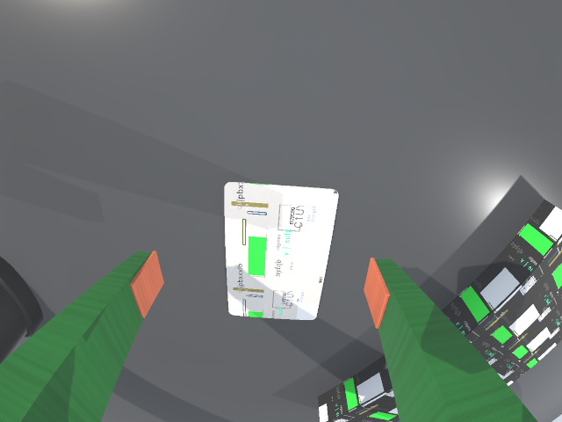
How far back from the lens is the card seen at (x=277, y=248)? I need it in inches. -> 5.7 inches.
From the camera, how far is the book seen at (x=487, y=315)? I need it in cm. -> 13.1 centimetres.
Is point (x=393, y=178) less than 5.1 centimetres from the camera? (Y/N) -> N.
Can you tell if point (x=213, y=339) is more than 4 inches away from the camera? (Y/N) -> Y.
